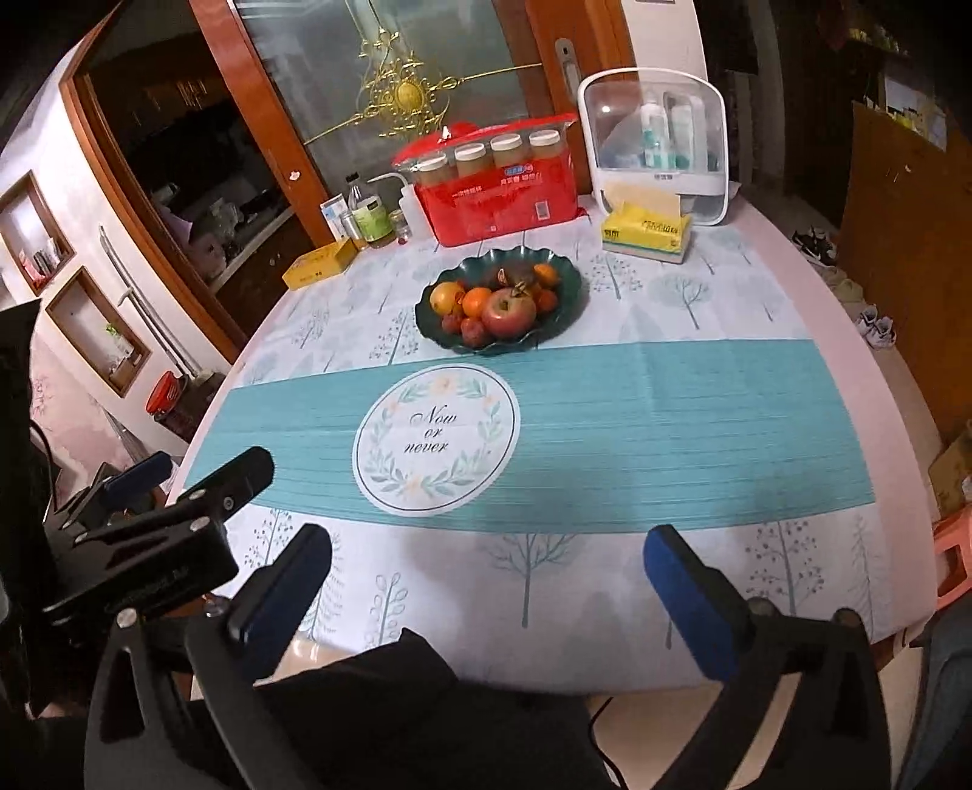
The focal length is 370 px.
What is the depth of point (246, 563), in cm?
37.1
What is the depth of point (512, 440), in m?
0.379
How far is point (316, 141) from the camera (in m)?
0.655
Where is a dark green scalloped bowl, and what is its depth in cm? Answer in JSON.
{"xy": [474, 273], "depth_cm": 57.3}
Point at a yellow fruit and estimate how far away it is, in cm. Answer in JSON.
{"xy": [447, 295], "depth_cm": 49.0}
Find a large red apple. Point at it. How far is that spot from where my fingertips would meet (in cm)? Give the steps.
Where the fingertips would meet: pixel (490, 520), depth ≈ 12.9 cm
Large red apple: pixel (508, 316), depth ≈ 42.0 cm
Forward = object depth − fingertip depth = 42.0 − 12.9 = 29.1 cm
Right of the fingertips ≈ 2.3 cm
Down from the fingertips ≈ -15.4 cm
Distance = √(forward² + right² + down²) = √(29.1² + 2.3² + (-15.4)²) = 33.0 cm
